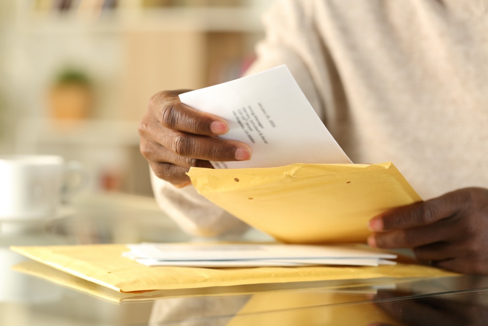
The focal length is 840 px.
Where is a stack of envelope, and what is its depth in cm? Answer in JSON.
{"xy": [255, 254], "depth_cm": 65.9}
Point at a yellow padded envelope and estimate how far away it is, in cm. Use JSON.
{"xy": [175, 278], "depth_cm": 58.5}
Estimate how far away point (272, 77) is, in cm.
59.0
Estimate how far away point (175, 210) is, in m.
0.84
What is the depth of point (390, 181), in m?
0.62
